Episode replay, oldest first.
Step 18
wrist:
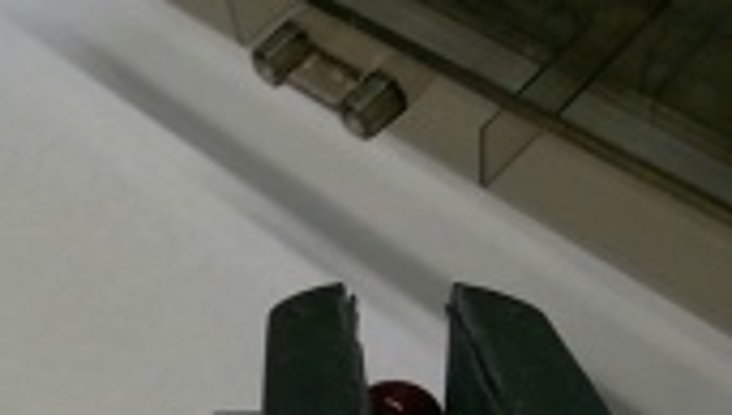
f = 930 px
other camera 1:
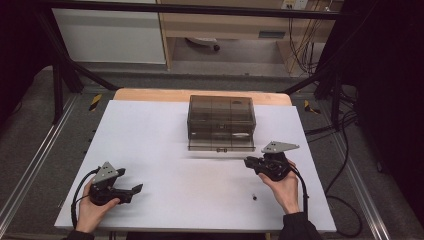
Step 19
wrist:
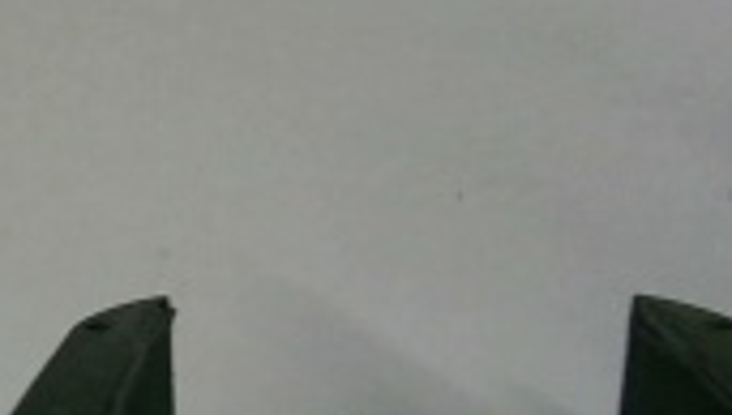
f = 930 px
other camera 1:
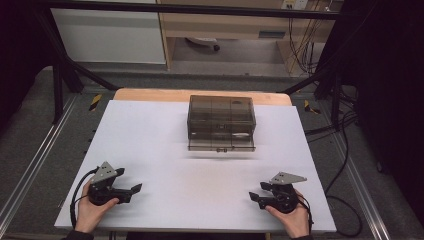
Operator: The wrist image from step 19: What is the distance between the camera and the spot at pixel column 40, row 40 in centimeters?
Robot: 17.7
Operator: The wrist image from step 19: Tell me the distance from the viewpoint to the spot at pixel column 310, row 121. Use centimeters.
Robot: 15.8
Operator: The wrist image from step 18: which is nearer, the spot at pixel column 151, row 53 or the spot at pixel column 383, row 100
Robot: spot at pixel column 383, row 100
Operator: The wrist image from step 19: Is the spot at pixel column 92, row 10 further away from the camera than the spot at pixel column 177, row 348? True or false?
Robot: True.
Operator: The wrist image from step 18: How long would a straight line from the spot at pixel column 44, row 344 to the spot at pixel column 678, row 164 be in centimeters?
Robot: 15.8
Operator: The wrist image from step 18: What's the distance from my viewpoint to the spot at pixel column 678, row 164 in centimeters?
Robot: 23.4
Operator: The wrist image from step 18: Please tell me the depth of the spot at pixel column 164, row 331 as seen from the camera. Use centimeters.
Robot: 21.2
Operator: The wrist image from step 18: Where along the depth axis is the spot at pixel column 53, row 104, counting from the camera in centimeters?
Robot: 26.4
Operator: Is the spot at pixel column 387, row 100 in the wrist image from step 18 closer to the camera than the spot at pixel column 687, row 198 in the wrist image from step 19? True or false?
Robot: False.
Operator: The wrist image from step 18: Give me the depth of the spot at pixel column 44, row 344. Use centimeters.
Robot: 21.2
